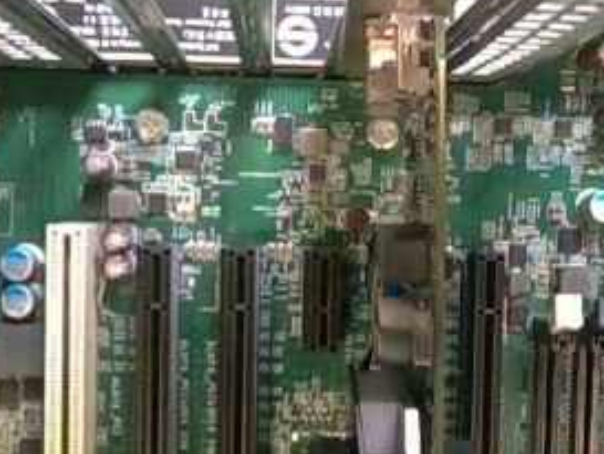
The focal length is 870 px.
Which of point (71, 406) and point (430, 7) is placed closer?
point (430, 7)

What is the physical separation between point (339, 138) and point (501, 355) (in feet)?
0.22

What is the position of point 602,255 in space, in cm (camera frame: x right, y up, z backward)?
(7.9, -0.8, -22.5)

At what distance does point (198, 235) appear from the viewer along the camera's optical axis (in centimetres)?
22.1

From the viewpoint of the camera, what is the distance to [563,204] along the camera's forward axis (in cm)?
22.4

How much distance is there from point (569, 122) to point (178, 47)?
10.2cm

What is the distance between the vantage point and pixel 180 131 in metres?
0.22

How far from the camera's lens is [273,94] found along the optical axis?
22.2 cm

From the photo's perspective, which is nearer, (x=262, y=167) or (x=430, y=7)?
(x=430, y=7)

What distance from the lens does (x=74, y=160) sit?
0.723 feet

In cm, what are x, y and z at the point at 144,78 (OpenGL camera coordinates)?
(-3.9, 3.7, -22.1)

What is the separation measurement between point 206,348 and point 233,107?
0.06 metres

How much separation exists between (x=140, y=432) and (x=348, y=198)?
0.08 metres

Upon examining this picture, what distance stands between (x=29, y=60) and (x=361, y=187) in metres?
0.09

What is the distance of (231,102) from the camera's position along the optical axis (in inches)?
8.72

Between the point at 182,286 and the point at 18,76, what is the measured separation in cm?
6.6

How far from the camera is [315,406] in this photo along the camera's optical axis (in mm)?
223

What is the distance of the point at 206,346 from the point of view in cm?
22.1

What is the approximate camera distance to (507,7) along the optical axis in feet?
0.46

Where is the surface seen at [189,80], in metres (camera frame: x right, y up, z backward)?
(-0.028, 0.037, -0.221)

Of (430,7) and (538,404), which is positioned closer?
(430,7)
